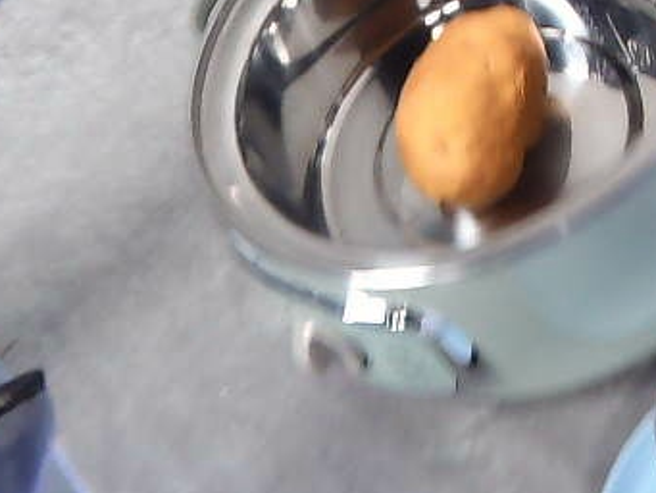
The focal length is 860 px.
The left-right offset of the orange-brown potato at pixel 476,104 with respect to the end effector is 5.1 cm right.
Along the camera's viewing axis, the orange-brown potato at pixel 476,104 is 36.6 cm out.
